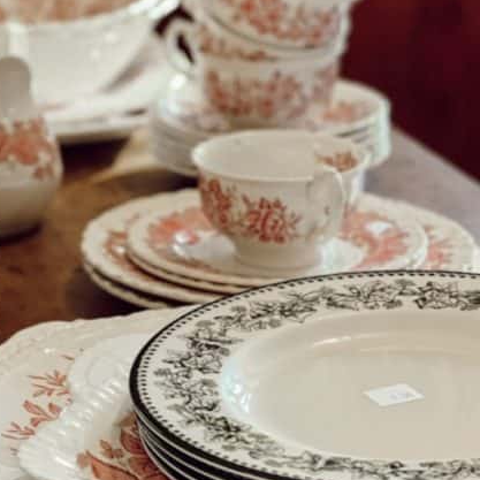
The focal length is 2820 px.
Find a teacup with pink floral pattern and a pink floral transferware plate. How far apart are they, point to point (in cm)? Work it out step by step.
Teacup with pink floral pattern: pixel (276, 191), depth ~ 146.6 cm
Pink floral transferware plate: pixel (216, 260), depth ~ 151.1 cm
Offset across the image ~ 4.8 cm
Depth offset = 151.1 - 146.6 = 4.5 cm
Distance = sqrt(offset across the image**2 + depth offset**2) = sqrt(4.8**2 + 4.5**2) = 6.6 cm
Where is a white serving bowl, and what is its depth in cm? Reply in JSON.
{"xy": [29, 13], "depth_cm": 194.2}
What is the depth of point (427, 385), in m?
1.319
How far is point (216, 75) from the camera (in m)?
1.729
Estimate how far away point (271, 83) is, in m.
1.715
